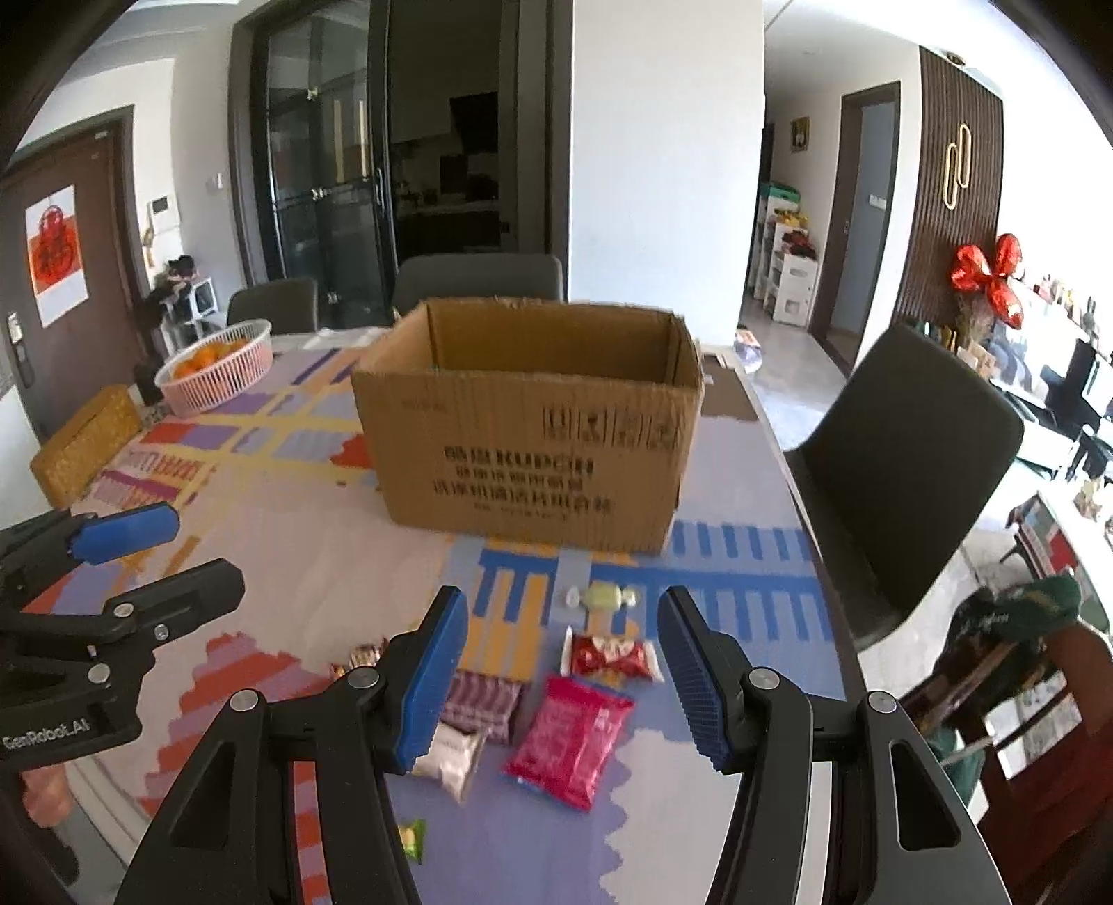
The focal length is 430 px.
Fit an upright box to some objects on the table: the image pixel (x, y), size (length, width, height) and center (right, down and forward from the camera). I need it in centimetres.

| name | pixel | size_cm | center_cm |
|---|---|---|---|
| red wrapped candy | [572, 738] | [7.2, 5.1, 1.7] | [0.8, 16.3, 20.4] |
| red wrapped candy | [583, 656] | [6.2, 2.9, 2.0] | [3.5, 12.9, 24.8] |

